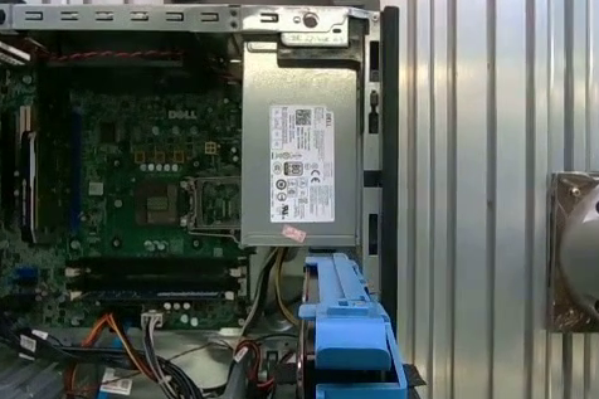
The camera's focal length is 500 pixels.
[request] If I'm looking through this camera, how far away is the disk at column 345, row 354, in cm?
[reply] 12.0 centimetres or so.
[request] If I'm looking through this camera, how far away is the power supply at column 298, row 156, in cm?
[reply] 33.2 centimetres or so.
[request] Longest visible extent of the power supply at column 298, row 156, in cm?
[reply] Estimated 11.7 centimetres.
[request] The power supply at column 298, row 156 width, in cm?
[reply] Around 7.7 centimetres, I'd say.
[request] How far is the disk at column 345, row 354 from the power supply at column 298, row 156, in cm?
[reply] I'd say 22.2 centimetres.
